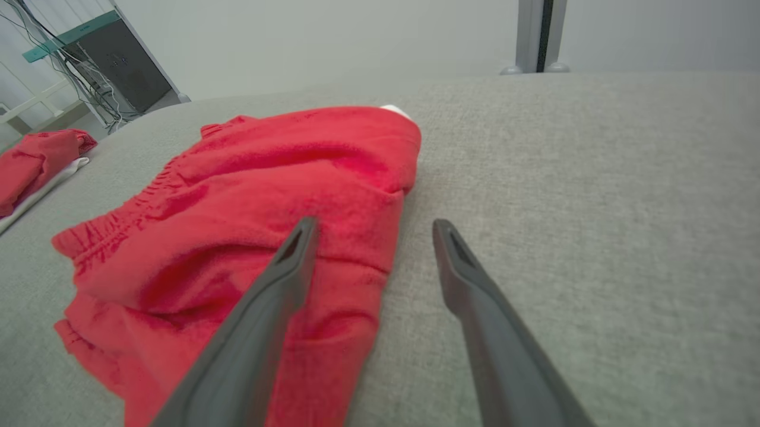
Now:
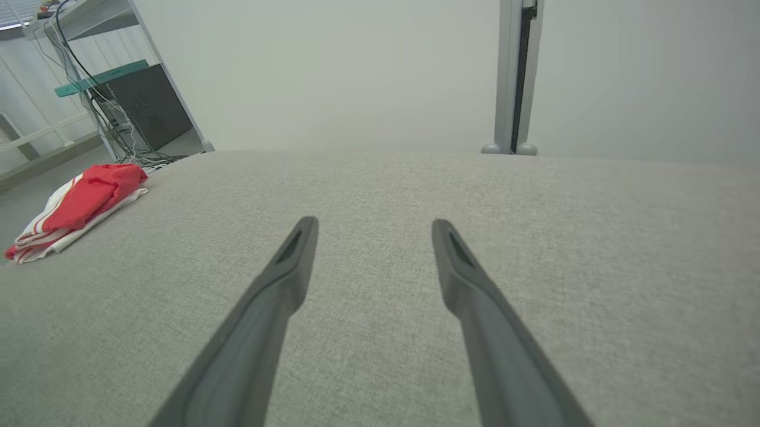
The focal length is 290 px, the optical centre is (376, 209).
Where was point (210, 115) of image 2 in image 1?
[180, 64]
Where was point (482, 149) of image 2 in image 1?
[501, 73]
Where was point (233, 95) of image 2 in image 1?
[198, 35]
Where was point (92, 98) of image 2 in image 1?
[66, 60]
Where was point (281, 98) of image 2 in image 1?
[252, 32]
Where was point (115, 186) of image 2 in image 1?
[42, 159]
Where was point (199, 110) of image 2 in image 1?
[167, 58]
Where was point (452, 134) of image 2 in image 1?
[461, 59]
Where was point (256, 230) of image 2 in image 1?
hidden
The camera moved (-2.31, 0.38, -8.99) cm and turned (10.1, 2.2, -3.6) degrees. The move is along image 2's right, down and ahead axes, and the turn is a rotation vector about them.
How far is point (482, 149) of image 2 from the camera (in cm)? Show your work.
Same point in image 1: (501, 73)
Lens distortion: small
With the camera's turn undone = (501, 73) rotated by (-10.1, -2.2, 3.6) degrees = (487, 140)
Disparity in y = 140 - 149 = -9 px, too small to triangulate
Estimated depth ≈ 61.9 cm
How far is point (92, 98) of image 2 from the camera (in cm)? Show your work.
Same point in image 1: (66, 60)
Lens distortion: too large to triangulate
Estimated depth ≈ 145.3 cm
